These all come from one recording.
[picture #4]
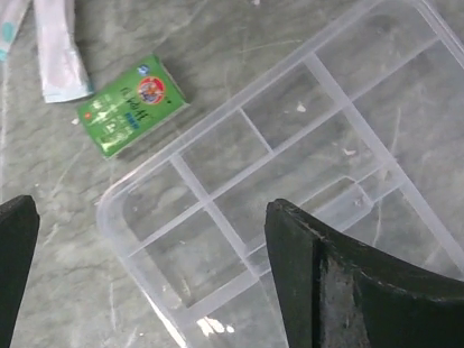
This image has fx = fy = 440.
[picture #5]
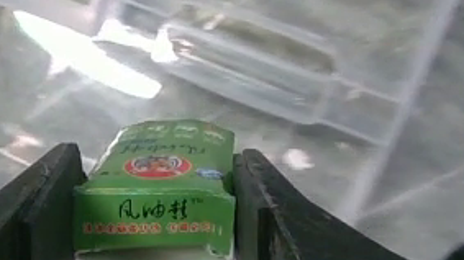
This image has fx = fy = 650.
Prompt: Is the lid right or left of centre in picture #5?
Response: Right

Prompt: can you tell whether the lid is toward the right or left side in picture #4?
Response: Right

